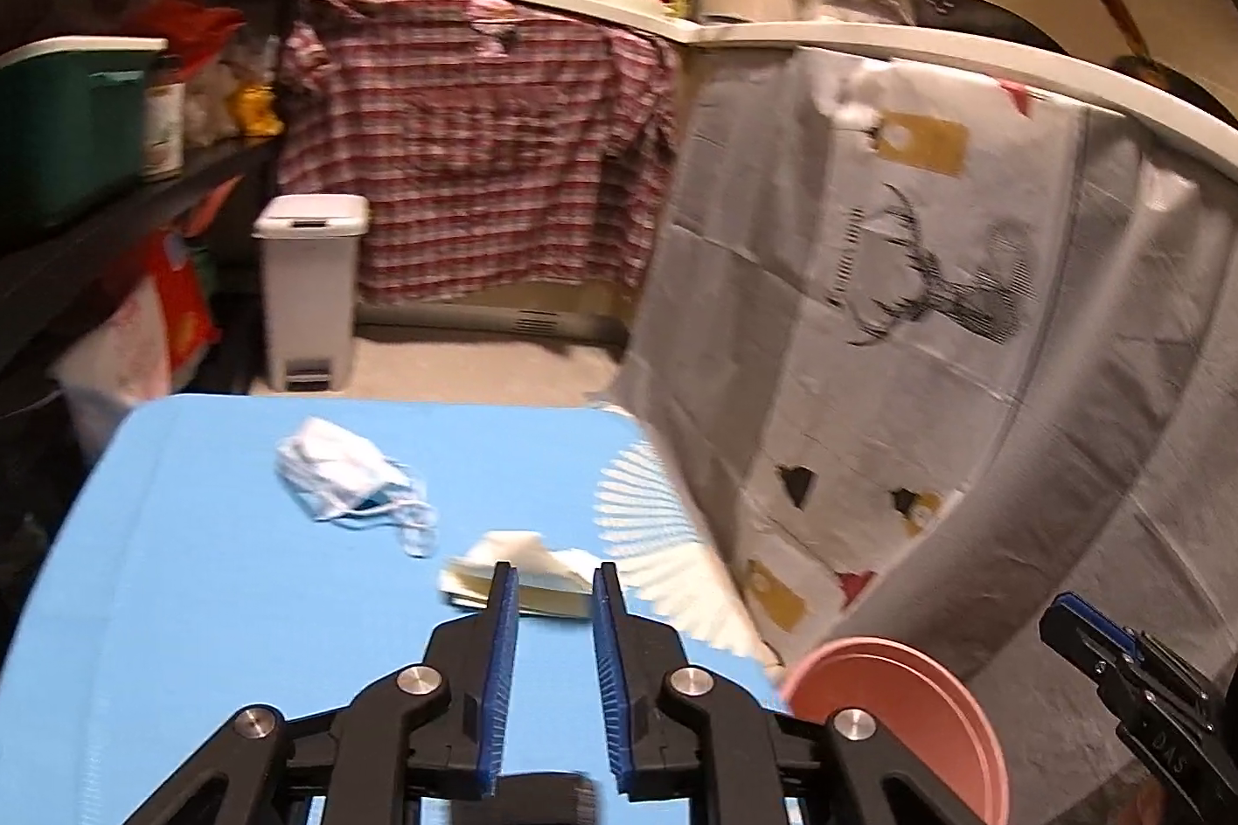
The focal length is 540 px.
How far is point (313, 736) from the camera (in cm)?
6.8
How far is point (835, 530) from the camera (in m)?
0.595
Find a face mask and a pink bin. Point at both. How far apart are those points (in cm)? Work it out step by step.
Face mask: pixel (340, 475), depth ≈ 33.1 cm
Pink bin: pixel (899, 684), depth ≈ 37.2 cm
Gap across the image ≈ 48.5 cm
Depth gap = 37.2 - 33.1 = 4.1 cm
Total distance = √(gap across the image² + depth gap²) = √(48.5² + 4.1²) = 48.7 cm
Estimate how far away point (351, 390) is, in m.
1.006
